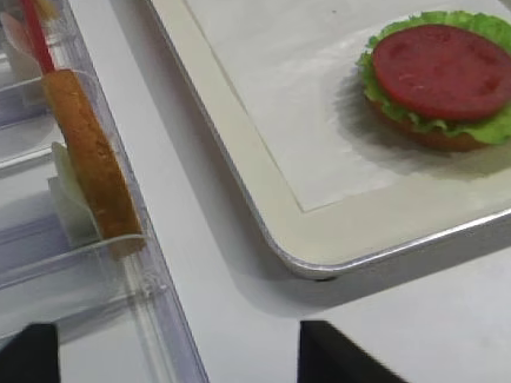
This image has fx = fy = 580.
To aim the arm at the red tomato slice at pixel (444,72), jog it 16.0cm right and 3.1cm up.
The approach-axis offset between the TCP and the red tomato slice at pixel (444,72) is 24.8cm.
